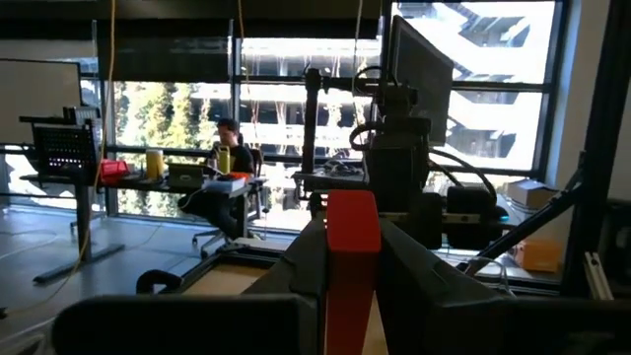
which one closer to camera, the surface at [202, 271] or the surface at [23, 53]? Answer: The surface at [202, 271].
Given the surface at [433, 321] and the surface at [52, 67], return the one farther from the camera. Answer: The surface at [52, 67].
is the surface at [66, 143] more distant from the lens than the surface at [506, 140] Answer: No.
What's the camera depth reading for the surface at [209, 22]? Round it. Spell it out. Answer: Three hundred twenty-seven centimetres.
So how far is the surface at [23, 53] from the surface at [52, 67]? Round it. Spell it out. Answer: Eighty-seven centimetres.
